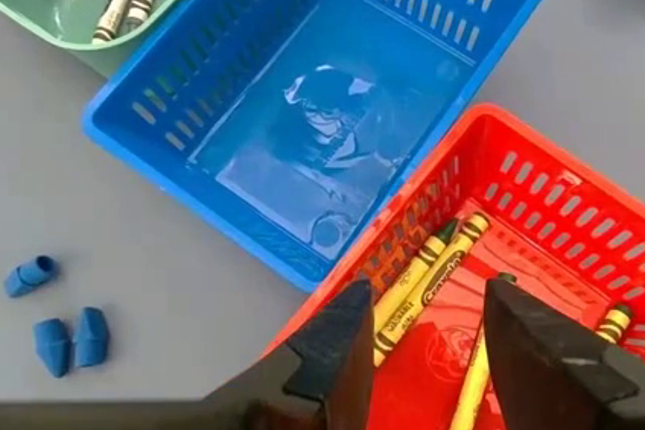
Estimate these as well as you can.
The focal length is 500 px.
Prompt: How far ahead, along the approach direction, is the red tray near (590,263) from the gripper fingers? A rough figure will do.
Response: The red tray near (590,263) is 9 cm ahead.

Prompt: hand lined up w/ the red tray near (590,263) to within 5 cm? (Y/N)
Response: N

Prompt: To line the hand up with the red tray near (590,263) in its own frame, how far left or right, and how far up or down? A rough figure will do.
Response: Move 7 cm to the right and 3 cm down.

